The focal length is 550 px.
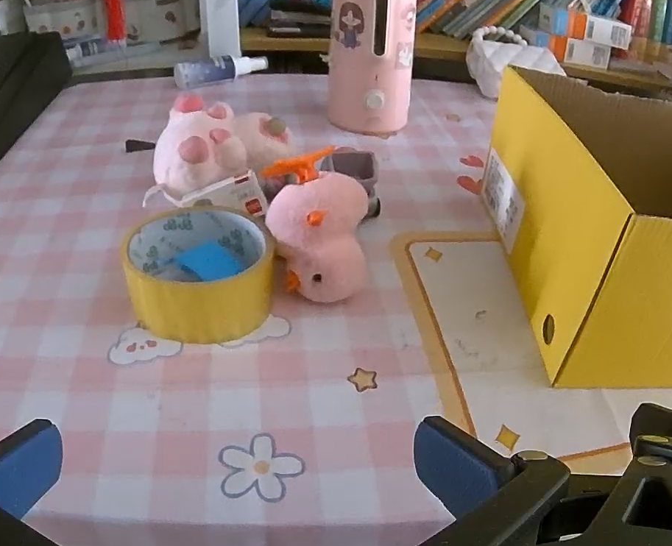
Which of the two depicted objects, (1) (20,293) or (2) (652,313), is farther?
(1) (20,293)

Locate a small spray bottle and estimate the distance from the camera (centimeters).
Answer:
(220, 66), 64.0 centimeters

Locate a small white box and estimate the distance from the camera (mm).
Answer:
(230, 192), 373 mm

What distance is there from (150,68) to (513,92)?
0.536 meters

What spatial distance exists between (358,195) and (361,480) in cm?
17.1

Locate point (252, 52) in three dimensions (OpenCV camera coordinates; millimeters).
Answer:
(-105, -303, 707)

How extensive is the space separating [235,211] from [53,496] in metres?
0.204

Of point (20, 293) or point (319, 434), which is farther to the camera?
point (20, 293)

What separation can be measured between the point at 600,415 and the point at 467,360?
9.0cm

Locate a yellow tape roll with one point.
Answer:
(198,276)

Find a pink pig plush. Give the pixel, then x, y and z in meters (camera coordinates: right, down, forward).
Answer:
(216,144), at (-0.084, -0.093, 0.383)

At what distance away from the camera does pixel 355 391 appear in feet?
0.963

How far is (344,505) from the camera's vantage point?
23.9 cm

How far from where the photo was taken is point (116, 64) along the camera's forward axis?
2.341ft

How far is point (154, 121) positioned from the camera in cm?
55.7

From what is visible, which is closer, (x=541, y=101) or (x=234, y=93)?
(x=541, y=101)

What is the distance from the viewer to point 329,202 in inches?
12.55

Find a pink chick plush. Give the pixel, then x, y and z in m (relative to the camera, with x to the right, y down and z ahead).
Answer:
(324,236), at (-0.007, -0.021, 0.319)

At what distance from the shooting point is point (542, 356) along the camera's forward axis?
0.320 m

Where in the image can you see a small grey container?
(352, 166)

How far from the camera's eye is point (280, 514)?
0.231m

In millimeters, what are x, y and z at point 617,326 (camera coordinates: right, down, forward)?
(155, 27, 271)

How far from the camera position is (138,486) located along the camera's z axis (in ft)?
0.764
